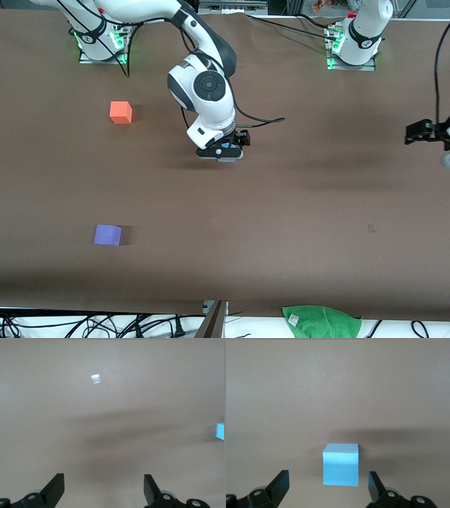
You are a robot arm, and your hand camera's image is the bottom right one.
(1) To get my fingers lined up with the small sky-blue matte cube at 341,464, which way and how far do I move sideways? Use inches.
Solution: 0.6 to the right
(2) What's the approach distance from the fingertips to the small sky-blue matte cube at 341,464? Use inches. Digits only.
Solution: 2.0
